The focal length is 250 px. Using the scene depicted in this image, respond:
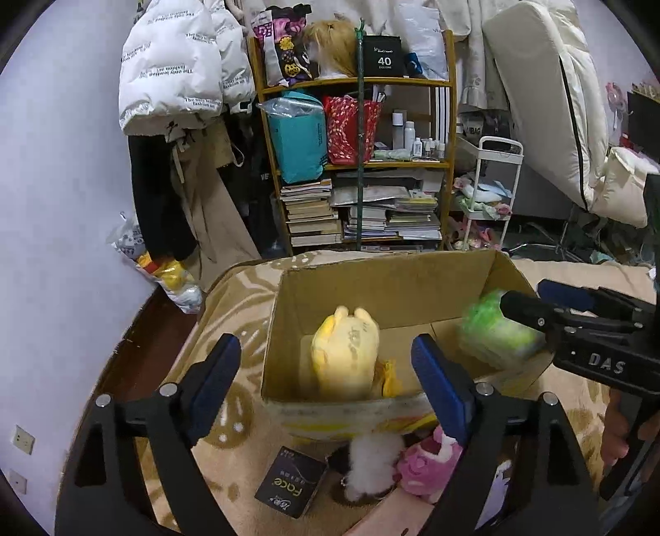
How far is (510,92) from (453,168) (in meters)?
0.467

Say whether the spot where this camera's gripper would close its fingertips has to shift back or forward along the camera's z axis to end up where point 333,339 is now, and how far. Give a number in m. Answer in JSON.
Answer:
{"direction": "forward", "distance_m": 0.097}

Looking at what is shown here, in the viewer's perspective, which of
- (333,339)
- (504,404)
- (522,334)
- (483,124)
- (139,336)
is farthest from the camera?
(139,336)

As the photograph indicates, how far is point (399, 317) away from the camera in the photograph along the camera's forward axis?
295 millimetres

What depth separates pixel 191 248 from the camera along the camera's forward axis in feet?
2.716

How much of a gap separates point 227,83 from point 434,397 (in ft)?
2.707

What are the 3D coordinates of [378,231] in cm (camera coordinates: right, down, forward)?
(21.2, -15.2, 102.6)

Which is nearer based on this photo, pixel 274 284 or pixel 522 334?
pixel 522 334

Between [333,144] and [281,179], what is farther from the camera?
[281,179]

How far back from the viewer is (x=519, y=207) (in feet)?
3.675

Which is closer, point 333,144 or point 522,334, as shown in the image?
point 522,334

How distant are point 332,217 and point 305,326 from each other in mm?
732

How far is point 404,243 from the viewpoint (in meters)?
1.069

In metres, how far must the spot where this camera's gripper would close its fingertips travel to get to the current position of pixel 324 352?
0.102

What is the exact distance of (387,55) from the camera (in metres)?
0.607

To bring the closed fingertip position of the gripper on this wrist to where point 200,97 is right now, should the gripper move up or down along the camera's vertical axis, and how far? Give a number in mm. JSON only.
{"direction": "up", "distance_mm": 443}

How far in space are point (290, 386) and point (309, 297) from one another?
10.1 centimetres

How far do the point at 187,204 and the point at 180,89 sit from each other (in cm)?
44.7

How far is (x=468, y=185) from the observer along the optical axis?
800 millimetres

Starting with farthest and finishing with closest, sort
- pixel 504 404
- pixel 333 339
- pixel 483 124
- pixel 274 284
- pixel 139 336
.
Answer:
pixel 139 336, pixel 483 124, pixel 274 284, pixel 333 339, pixel 504 404

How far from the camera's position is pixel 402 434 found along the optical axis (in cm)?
18.4

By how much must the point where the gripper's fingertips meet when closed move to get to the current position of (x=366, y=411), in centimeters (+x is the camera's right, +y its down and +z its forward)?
(2.6, 5.7, 1.3)

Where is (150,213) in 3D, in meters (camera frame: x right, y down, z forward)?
(-0.568, -0.180, 0.668)

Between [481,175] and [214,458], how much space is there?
1.209 metres

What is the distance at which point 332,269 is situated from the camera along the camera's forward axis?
0.837ft

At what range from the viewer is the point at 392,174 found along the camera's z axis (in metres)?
0.925

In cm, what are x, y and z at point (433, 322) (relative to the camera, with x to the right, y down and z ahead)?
(13.8, 6.9, 30.4)
